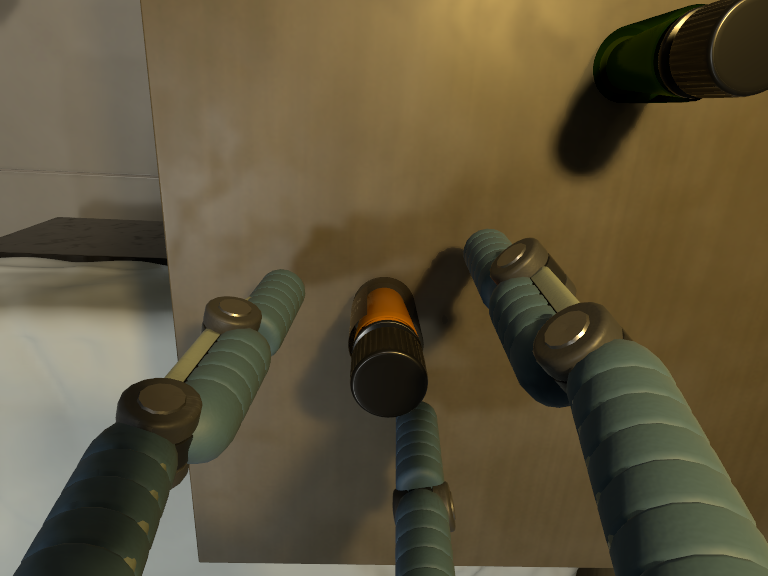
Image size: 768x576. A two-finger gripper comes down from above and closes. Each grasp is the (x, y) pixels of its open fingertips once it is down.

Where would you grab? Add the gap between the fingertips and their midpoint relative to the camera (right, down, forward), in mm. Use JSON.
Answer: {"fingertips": [[321, 338], [452, 333]], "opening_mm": 44, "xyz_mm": [1, 16, 167]}

